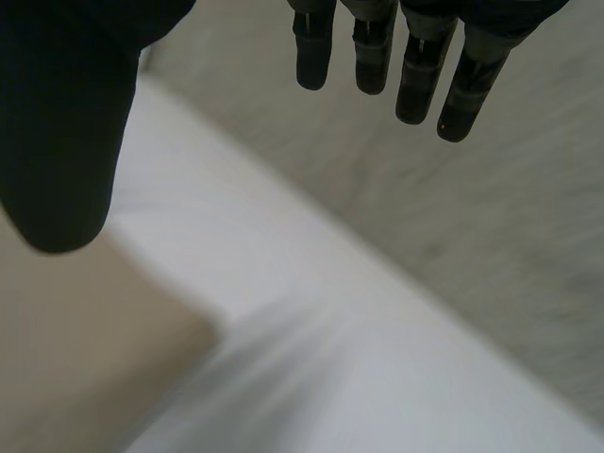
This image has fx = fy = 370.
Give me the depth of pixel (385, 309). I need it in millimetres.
It's roughly 514 millimetres from the lens.
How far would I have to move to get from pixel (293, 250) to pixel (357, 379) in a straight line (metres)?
Somewhere around 0.218 metres.
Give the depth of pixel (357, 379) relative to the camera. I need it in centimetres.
Somewhere near 36.7 centimetres.
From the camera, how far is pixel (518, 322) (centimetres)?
The camera is 57.1 centimetres from pixel (518, 322).
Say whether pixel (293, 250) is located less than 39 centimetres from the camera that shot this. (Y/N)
N
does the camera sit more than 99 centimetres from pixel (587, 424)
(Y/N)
N
